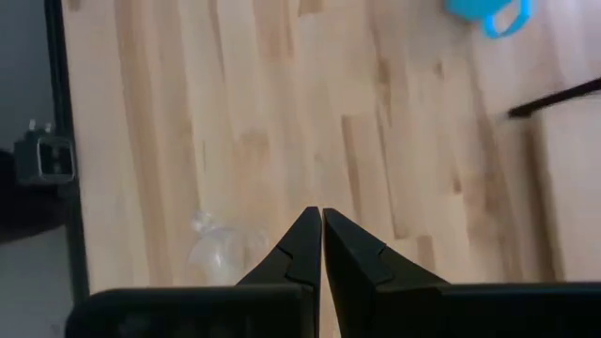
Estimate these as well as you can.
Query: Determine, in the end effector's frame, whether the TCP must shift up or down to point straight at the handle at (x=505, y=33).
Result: It's up.
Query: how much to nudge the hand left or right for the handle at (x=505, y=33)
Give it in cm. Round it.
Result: I'd say 24cm to the right.
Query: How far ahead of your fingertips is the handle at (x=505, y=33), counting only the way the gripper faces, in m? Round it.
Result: Roughly 0.30m ahead of the tips.
